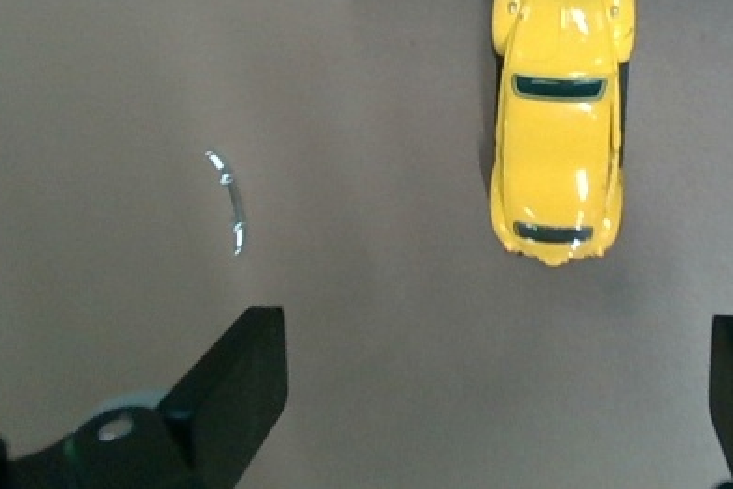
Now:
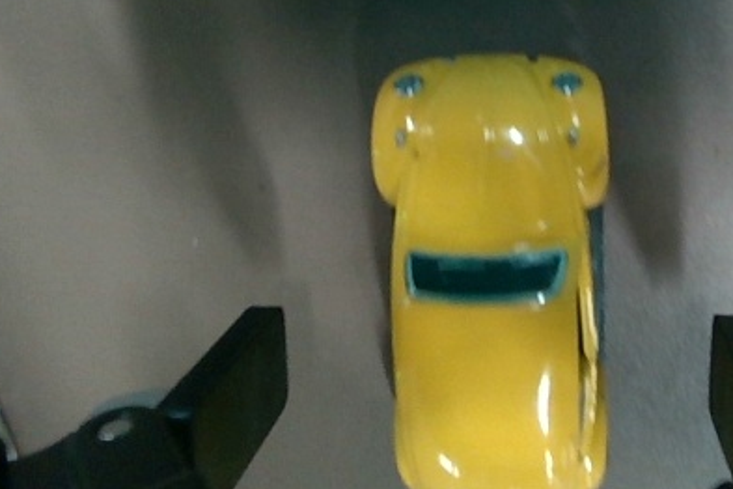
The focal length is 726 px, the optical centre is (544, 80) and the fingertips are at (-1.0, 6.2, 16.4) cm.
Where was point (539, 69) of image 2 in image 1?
out of view
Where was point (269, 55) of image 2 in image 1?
out of view
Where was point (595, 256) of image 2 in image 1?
[622, 88]
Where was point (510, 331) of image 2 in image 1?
[569, 120]
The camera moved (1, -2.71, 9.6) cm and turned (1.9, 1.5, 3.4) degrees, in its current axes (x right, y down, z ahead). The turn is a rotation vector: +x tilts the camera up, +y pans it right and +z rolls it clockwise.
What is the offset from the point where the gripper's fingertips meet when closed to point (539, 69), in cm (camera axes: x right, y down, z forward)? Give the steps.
Match in image 1: out of view, so can't triangulate
Depth ≈ 14.5 cm
Right of the camera = (x − centre x) × depth / focal length = (539 − 544) × 14.5 / 726 = -0.1 cm
Down from the camera = (y − centre y) × depth / focal length = (69 − 80) × 14.5 / 726 = -0.2 cm
From the fingertips = (right, down, depth) − fingertips = (-0.1, -0.2, 14.5) − (-1.0, 6.2, 16.4) = (0.9, -6.4, -1.9) cm
Is that point where the fingertips would close? no
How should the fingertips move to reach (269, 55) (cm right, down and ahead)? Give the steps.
Match in image 1: out of view, so can't triangulate
Depth ≈ 16.0 cm
Right of the camera = (x − centre x) × depth / focal length = (269 − 544) × 16.0 / 726 = -6.1 cm
Down from the camera = (y − centre y) × depth / focal length = (55 − 80) × 16.0 / 726 = -0.6 cm
From the fingertips = (right, down, depth) − fingertips = (-6.1, -0.6, 16.0) − (-1.0, 6.2, 16.4) = (-5.1, -6.8, -0.4) cm
Is that point where the fingertips would close? no
